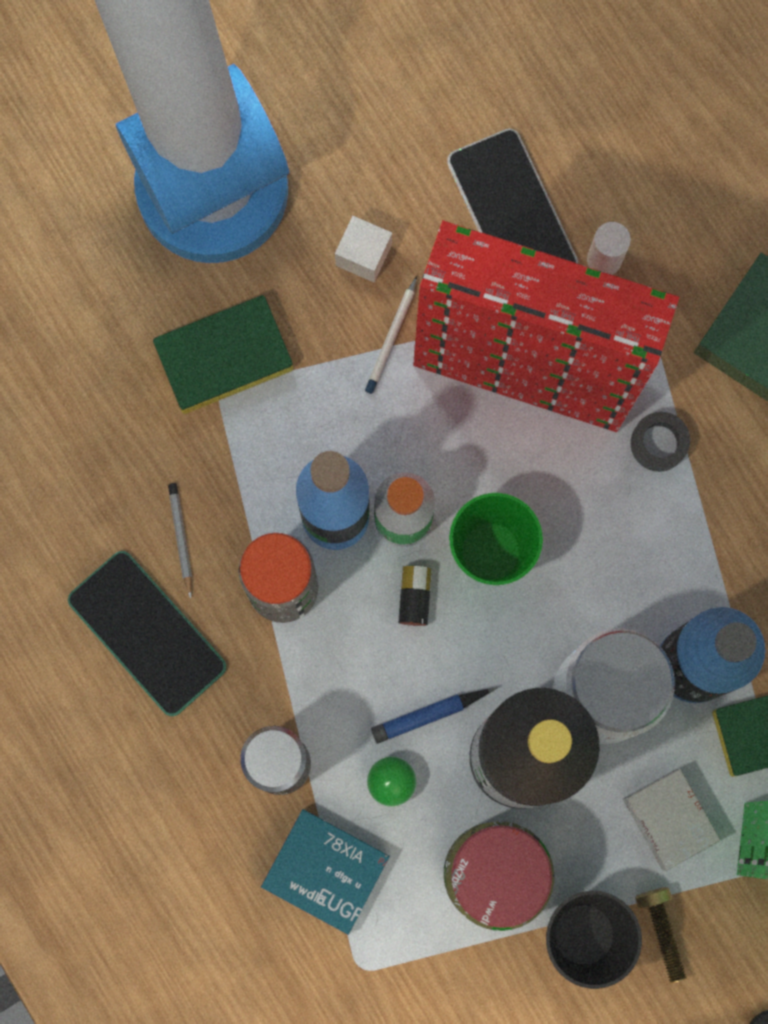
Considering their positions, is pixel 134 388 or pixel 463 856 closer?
pixel 463 856

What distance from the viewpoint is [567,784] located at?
1.504m

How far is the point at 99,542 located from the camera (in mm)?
1785

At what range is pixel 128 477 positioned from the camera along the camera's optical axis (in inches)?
70.64

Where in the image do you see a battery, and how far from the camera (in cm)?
[415, 595], 175.2 cm

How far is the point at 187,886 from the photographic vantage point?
173.8cm

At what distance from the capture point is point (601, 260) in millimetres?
1782

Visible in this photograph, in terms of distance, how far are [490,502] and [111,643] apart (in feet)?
1.156

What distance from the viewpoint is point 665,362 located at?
1.813m

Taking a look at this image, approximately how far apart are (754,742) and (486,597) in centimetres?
26.2

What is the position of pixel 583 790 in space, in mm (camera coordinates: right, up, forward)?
(173, -241, 1752)

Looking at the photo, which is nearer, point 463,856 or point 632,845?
point 463,856

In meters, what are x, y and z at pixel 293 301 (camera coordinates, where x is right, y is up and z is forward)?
(-0.081, 0.189, 1.820)

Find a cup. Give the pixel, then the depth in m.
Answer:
(593,939), 1.729 m

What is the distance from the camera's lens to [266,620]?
177.5 centimetres

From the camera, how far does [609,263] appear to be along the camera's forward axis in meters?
1.784

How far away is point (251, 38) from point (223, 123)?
10.28 inches

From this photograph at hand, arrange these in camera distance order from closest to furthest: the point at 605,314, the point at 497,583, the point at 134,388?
the point at 605,314, the point at 497,583, the point at 134,388

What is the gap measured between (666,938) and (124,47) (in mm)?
853
